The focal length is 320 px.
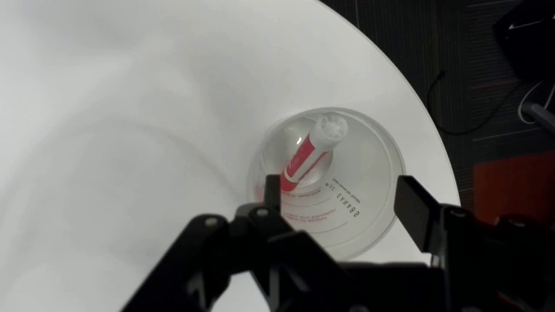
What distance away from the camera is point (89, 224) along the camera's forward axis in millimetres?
282

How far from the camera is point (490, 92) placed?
107.8 centimetres

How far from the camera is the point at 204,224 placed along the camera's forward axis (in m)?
0.11

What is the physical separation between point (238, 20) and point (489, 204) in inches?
48.72

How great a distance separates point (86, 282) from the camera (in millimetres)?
293

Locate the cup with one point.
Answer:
(364, 149)

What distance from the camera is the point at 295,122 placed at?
28.0cm

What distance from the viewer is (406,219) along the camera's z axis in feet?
0.50

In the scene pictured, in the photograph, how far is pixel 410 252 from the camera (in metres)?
0.32

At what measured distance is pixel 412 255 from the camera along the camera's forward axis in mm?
320

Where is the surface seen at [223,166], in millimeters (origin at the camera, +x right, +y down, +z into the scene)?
(-50, 9, 284)

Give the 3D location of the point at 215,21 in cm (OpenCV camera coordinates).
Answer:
(-5.2, -11.0, 25.8)

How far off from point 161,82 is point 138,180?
0.287 feet

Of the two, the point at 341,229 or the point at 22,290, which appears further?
the point at 22,290

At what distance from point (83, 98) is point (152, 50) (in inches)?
2.72

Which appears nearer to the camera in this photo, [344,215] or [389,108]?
[344,215]

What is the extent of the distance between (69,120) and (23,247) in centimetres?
12.2

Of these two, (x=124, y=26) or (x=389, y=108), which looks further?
(x=389, y=108)
